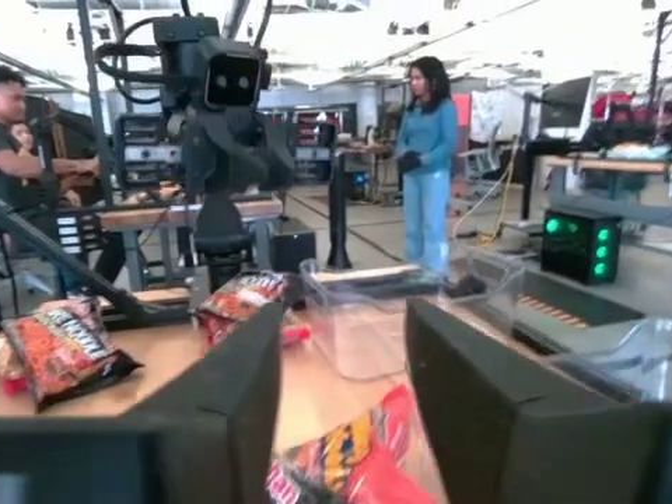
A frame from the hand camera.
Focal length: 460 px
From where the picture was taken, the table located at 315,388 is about 509mm away.
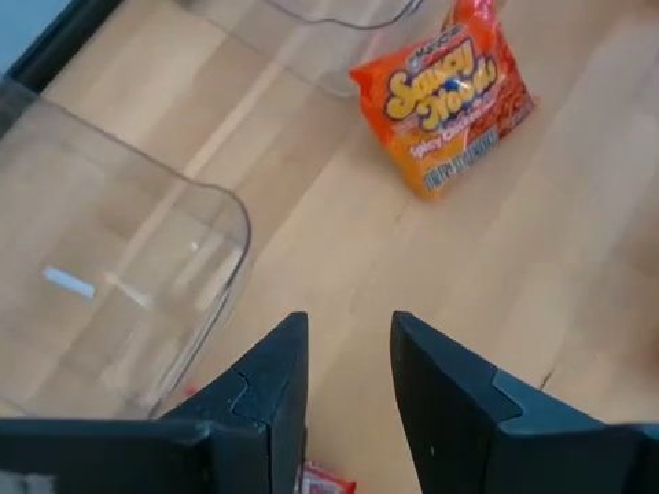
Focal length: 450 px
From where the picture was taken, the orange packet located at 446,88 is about 328mm away.
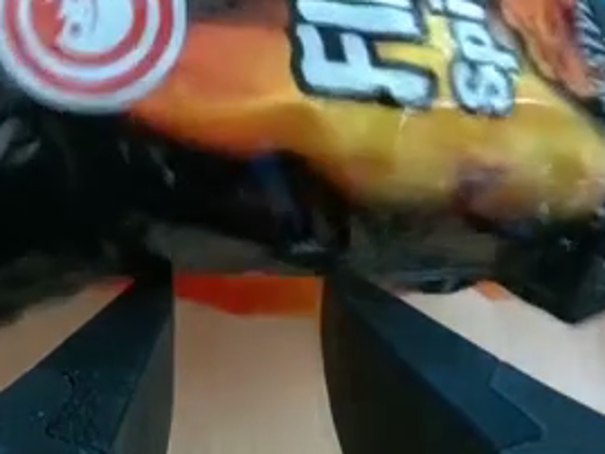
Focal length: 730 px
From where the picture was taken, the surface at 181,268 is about 101mm away.
